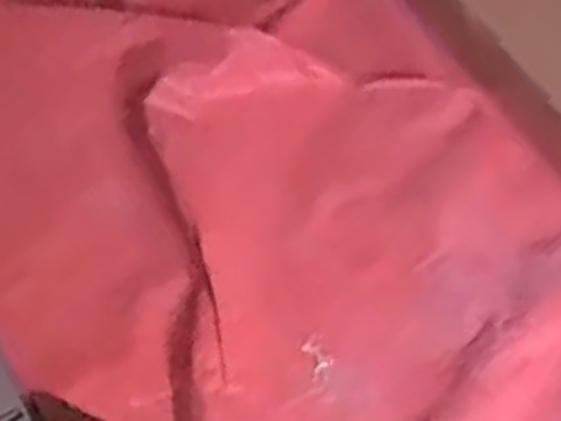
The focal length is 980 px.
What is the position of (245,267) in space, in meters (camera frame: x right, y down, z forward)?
(-0.054, 0.088, 1.507)

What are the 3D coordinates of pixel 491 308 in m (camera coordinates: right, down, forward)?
(0.321, 0.150, 1.519)

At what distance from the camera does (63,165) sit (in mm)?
1549

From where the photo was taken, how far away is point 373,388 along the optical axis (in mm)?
1472

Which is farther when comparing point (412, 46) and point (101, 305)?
point (412, 46)

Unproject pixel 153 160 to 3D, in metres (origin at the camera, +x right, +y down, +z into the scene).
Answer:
(-0.201, -0.079, 1.549)

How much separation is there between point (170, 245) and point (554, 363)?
609mm

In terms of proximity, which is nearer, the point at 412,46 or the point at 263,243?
the point at 263,243

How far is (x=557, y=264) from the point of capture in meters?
1.535

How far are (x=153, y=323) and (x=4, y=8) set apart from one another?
1.794ft

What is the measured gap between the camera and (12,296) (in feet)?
4.888

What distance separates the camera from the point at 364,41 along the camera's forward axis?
1685 mm

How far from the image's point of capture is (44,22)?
156.5cm

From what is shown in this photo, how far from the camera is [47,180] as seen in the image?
1536 mm

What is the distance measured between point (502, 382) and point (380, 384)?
0.183 m

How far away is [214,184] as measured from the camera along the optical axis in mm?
1526

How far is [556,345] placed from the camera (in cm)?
150.2

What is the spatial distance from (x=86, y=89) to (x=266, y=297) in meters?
0.439

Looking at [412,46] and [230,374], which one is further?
[412,46]

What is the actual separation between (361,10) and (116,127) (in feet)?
1.483

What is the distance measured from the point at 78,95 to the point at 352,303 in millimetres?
544
